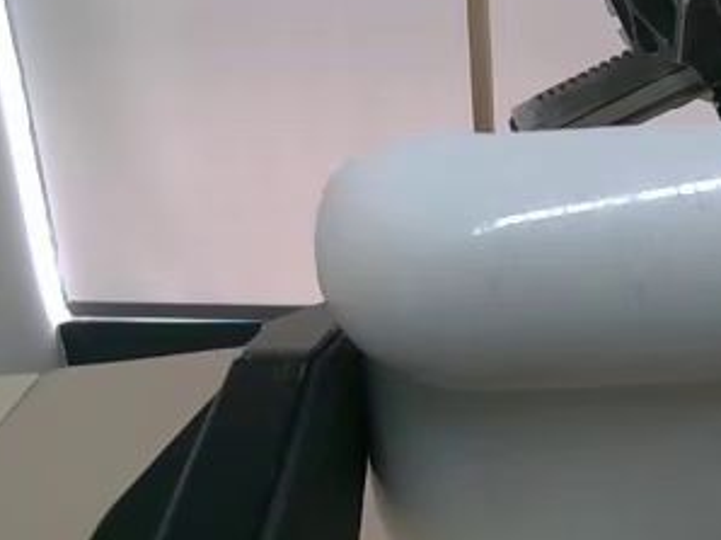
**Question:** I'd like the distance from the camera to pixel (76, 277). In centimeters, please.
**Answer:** 142.0 centimeters

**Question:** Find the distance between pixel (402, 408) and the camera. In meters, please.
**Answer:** 0.091 meters

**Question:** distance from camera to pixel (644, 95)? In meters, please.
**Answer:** 0.234 meters

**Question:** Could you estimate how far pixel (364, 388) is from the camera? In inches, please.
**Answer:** 3.7 inches

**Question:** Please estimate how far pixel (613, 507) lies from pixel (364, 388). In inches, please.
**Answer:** 1.1 inches

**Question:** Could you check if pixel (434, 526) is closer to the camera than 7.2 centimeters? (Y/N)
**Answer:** N

